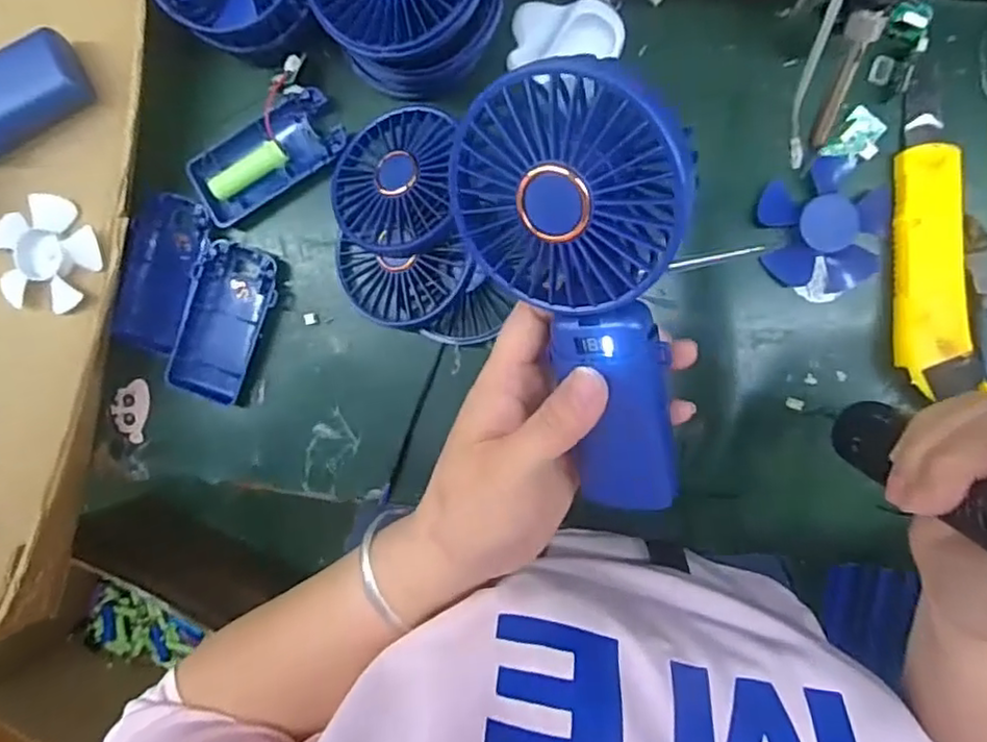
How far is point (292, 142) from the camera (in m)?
0.390
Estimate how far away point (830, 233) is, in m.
0.358
